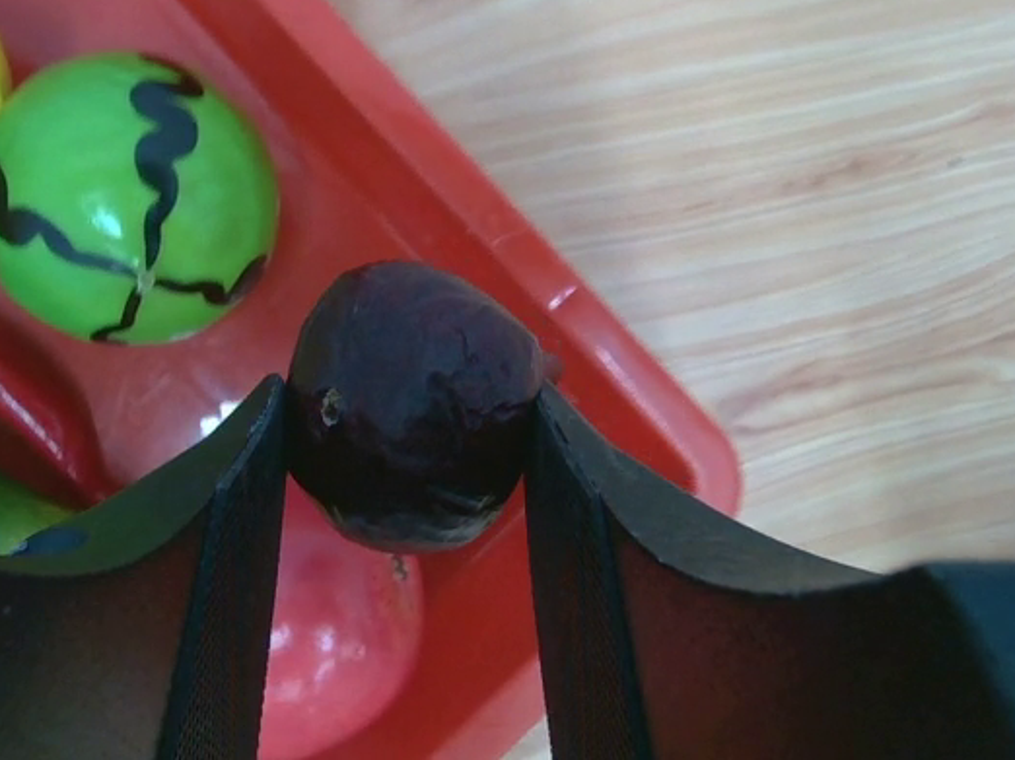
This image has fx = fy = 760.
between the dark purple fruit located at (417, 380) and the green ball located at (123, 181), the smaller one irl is the dark purple fruit.
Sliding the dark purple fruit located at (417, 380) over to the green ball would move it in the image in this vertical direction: up.
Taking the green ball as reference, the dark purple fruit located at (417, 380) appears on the right side in the photo.
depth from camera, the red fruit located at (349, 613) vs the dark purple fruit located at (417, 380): farther
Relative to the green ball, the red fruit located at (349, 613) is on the right in the image.
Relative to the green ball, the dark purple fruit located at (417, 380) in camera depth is closer.
